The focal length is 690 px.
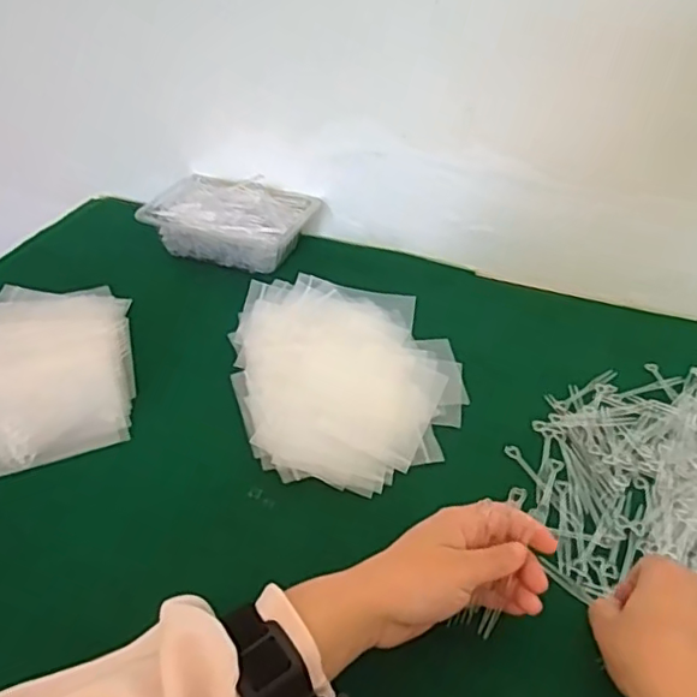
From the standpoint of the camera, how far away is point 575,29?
0.64m

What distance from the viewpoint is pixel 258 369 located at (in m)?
0.59

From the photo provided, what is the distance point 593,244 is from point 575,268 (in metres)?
0.03

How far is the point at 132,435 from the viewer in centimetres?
56.0

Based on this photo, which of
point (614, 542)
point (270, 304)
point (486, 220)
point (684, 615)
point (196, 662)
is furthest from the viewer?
point (486, 220)

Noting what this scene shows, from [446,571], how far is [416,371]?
0.25 meters

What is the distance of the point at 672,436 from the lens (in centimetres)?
56.6

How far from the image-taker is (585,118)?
0.66 meters

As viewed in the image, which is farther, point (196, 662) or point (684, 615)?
point (684, 615)

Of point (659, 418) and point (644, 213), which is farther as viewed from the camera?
point (644, 213)

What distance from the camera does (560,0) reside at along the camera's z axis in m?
0.63

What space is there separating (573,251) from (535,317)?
0.276 feet

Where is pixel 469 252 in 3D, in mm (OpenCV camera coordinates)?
(134, -106, 763)

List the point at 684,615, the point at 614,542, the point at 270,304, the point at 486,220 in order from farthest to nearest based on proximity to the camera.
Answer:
the point at 486,220 > the point at 270,304 > the point at 614,542 > the point at 684,615

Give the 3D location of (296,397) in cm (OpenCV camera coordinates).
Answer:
(-4.4, 4.1, 57.5)

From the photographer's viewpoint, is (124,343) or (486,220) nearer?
(124,343)

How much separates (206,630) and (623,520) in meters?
0.32

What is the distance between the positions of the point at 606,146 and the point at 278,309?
352mm

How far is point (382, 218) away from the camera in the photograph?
77.8 centimetres

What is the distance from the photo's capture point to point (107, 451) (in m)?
0.55

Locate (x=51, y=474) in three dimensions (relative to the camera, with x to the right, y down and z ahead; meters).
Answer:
(-0.228, 0.096, 0.529)

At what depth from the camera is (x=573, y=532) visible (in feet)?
1.63

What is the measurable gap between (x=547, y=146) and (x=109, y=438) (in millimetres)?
494
